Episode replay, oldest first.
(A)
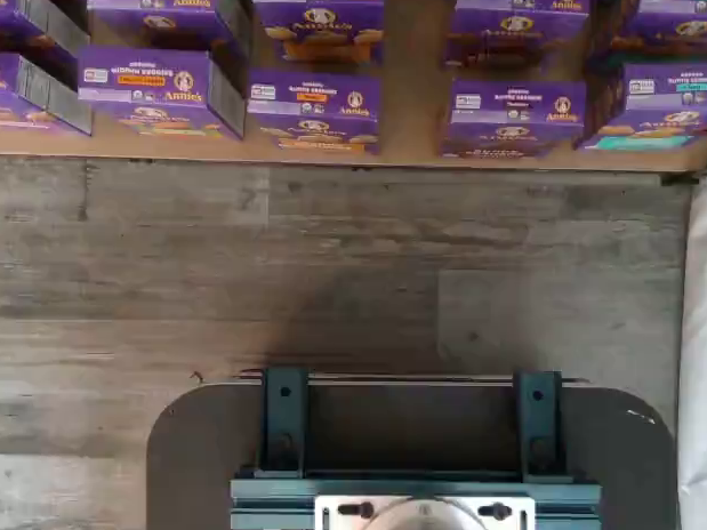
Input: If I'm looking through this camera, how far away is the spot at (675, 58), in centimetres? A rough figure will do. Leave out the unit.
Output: 85
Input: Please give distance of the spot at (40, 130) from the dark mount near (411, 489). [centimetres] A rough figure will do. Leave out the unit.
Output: 67
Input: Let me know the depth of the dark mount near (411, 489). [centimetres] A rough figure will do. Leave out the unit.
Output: 59
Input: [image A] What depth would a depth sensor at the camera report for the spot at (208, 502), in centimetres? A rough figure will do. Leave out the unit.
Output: 66
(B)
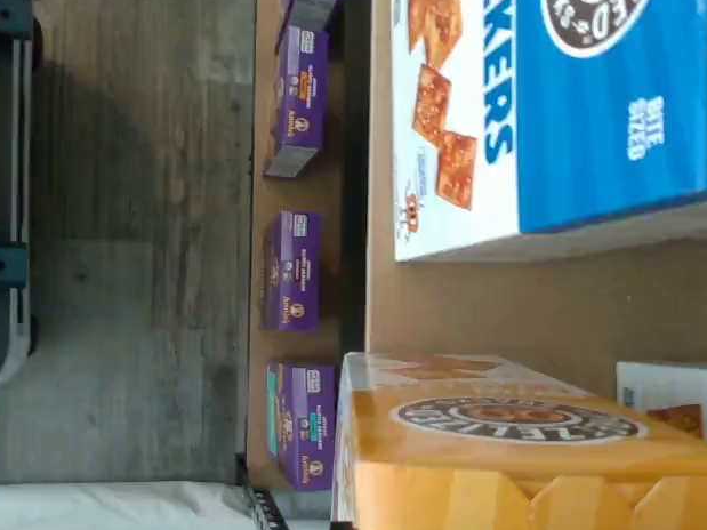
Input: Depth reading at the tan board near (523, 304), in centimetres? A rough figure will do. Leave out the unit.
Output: 36
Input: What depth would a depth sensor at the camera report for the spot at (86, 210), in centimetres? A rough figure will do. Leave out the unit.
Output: 100
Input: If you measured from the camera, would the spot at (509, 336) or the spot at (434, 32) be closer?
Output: spot at (434, 32)
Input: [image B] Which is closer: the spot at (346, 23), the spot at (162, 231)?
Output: spot at (346, 23)
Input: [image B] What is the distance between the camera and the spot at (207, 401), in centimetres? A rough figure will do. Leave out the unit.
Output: 102
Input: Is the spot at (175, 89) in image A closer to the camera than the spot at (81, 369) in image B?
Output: Yes
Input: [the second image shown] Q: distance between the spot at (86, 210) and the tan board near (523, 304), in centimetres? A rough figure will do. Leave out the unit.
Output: 80
